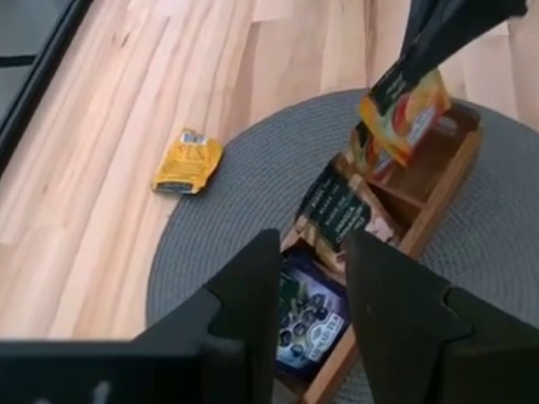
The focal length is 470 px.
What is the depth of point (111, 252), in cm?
42.2
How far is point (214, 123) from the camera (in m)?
0.481
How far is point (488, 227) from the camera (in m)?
0.360
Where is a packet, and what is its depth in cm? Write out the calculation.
Location: (314, 317)
Opposite edges: (310, 381), (316, 266)
Span in the image = √((316 - 310)² + (381 - 266)²) = 115 px
Physical span ≈ 7.1 cm
Distance from the camera = focal length · physical span / span in the image = 470 · 7.1 / 115 = 29.0 cm
